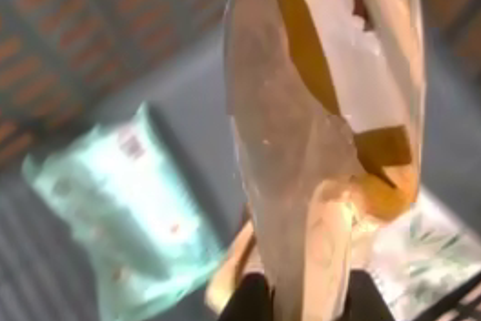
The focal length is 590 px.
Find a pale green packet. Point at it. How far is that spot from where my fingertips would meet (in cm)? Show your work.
Where the fingertips would meet: at (290, 304), depth ≈ 9.5 cm
Pale green packet: at (108, 183), depth ≈ 35.5 cm
Forward = object depth - fingertip depth = 35.5 - 9.5 = 26.0 cm
Right of the fingertips ≈ -11.2 cm
Down from the fingertips ≈ 1.9 cm
Distance = √(forward² + right² + down²) = √(26.0² + (-11.2)² + 1.9²) = 28.4 cm
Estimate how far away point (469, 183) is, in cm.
38.8
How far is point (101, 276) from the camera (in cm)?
32.7
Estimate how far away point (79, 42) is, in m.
0.32
